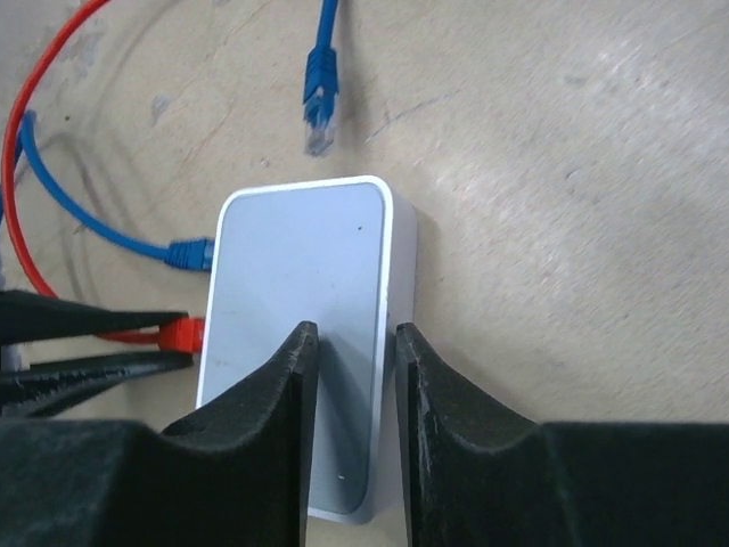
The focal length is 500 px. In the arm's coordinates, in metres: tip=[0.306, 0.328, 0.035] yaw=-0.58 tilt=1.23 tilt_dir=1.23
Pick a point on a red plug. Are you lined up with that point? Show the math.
Red plug: at (179, 335)
Going straight down, the gripper lands at: (354, 367)
Error right in the image ≈ -0.078 m
Error up in the image ≈ 0.019 m
Image right, in the arm's axes = (cos(yaw), sin(yaw)) = (cos(-0.58), sin(-0.58)) = (0.836, -0.548)
Image up, in the arm's axes = (-sin(yaw), cos(yaw)) = (0.548, 0.836)
Move = error right · image right + error up · image up = -0.078 · (0.836, -0.548) + 0.019 · (0.548, 0.836) = (-0.055, 0.059) m
New position = tip + move = (0.306, 0.328) + (-0.055, 0.059) = (0.251, 0.387) m
Distance to move = √((-0.055)² + 0.059²) = 0.081 m
Lined up (within 0.02 m)? 0.081 ≥ 0.02, so no
